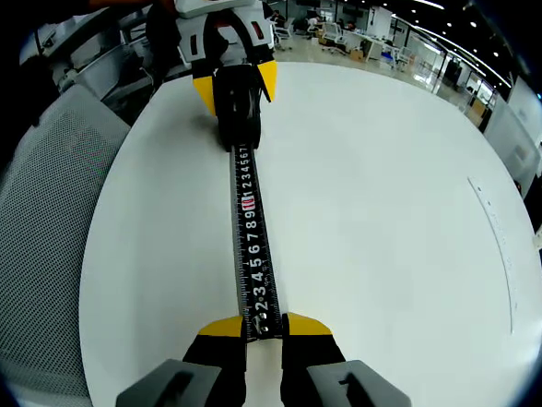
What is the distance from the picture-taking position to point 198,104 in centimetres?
28.7

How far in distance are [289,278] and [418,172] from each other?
0.213 m

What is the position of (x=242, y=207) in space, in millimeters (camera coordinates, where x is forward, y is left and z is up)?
(148, 22, -3)

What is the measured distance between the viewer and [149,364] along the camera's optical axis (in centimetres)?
9.7

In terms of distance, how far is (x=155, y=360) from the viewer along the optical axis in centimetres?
10.0

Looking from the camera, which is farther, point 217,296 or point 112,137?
point 112,137

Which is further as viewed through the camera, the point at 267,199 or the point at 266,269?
the point at 267,199

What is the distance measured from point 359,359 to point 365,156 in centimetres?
21.0

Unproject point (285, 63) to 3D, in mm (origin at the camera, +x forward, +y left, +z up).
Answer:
(425, -40, 379)

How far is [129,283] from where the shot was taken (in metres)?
0.135

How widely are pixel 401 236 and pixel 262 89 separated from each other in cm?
21.4

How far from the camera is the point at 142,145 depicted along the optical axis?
0.784 feet

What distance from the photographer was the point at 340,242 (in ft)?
0.511

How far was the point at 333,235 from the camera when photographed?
0.159 m

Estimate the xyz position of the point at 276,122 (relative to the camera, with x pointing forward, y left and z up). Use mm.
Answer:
(243, -7, 108)

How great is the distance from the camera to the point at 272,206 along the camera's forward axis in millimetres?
175

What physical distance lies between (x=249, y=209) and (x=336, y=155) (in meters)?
0.125

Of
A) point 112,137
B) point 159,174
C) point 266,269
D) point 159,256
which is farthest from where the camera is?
point 112,137

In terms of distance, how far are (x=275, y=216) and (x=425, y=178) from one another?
0.206m

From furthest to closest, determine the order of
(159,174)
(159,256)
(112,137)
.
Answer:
(112,137)
(159,174)
(159,256)

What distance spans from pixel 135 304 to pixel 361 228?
0.216 metres

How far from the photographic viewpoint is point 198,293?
135mm

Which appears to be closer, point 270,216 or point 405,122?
point 270,216
